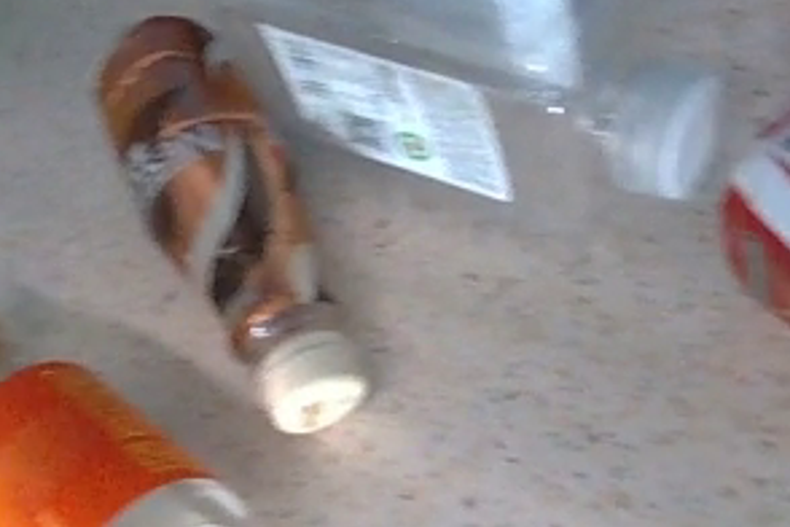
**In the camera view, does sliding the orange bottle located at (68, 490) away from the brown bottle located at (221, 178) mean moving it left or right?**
left

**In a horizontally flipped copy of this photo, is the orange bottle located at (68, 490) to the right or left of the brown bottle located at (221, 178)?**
right

